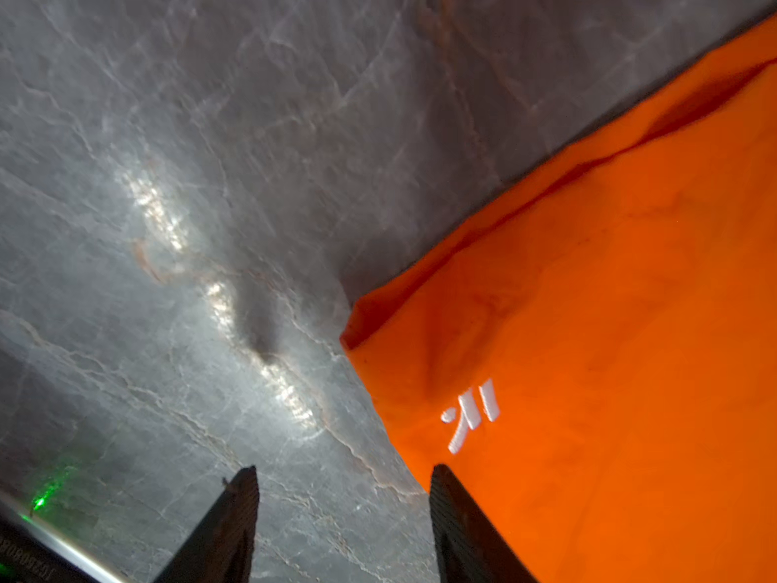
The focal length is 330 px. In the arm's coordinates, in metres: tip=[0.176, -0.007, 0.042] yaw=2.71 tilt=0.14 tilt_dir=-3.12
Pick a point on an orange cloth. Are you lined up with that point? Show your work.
Orange cloth: at (625, 291)
Going straight down, the gripper lands at: (329, 399)
Gap right in the picture ~ 0.107 m
Gap up in the picture ~ 0.037 m
Picture right, in the arm's axes = (cos(yaw), sin(yaw)) = (cos(2.71), sin(2.71)) = (-0.908, 0.418)
Picture up, in the arm's axes = (-sin(yaw), cos(yaw)) = (-0.418, -0.908)
Move = gap right * picture right + gap up * picture up = 0.107 * (-0.908, 0.418) + 0.037 * (-0.418, -0.908) = (-0.113, 0.011) m
Goal = tip + move = (0.176, -0.007) + (-0.113, 0.011) = (0.063, 0.004) m
Length of the move = sqrt((-0.113)**2 + 0.011**2) = 0.114 m
Lined up (within 0.02 m)? 0.114 >= 0.02, so no
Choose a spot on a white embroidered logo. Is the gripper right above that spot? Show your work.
White embroidered logo: at (471, 419)
Going straight down, the gripper lands at: (329, 399)
Gap right in the picture ~ 0.055 m
Gap up in the picture ~ -0.009 m
Picture right, in the arm's axes = (cos(yaw), sin(yaw)) = (cos(2.71), sin(2.71)) = (-0.908, 0.418)
Picture up, in the arm's axes = (-sin(yaw), cos(yaw)) = (-0.418, -0.908)
Move = gap right * picture right + gap up * picture up = 0.055 * (-0.908, 0.418) + (-0.009) * (-0.418, -0.908) = (-0.046, 0.031) m
Goal = tip + move = (0.176, -0.007) + (-0.046, 0.031) = (0.130, 0.024) m
Length of the move = sqrt((-0.046)**2 + 0.031**2) = 0.055 m
Lined up (within 0.02 m)? 0.055 >= 0.02, so no
